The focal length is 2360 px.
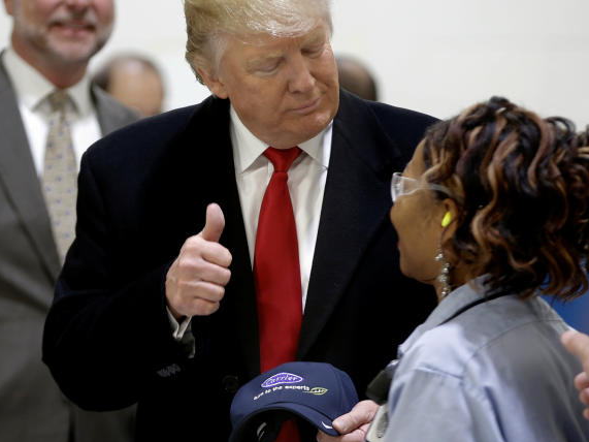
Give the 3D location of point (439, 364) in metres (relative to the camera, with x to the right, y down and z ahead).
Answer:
(0.16, 0.16, 2.66)

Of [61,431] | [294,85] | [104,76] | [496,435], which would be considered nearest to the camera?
[496,435]

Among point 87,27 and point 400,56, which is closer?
point 87,27

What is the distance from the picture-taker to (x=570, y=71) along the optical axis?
329 inches

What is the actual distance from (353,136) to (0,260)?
1435 millimetres

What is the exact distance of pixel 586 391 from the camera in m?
2.77

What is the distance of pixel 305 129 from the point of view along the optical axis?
3.46m

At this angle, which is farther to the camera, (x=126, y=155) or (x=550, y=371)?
(x=126, y=155)

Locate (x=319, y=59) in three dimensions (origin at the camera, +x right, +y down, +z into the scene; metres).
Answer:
(0.04, -0.24, 3.45)

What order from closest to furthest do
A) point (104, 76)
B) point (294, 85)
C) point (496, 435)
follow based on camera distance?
point (496, 435) → point (294, 85) → point (104, 76)

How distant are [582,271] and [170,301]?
669 millimetres

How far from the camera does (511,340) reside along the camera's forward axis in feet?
8.96

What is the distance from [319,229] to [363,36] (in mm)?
4996

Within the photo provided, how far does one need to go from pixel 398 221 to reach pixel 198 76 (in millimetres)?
740

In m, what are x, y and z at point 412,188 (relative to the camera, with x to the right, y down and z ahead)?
(0.15, -0.04, 2.97)

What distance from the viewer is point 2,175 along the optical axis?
4965mm

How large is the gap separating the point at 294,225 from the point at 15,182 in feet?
5.11

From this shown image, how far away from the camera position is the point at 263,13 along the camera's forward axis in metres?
3.35

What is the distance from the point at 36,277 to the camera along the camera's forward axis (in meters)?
4.88

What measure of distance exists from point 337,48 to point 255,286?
5014 mm

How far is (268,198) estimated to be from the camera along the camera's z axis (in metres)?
3.52

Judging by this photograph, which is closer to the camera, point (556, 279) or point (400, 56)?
point (556, 279)

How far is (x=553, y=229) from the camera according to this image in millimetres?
2717
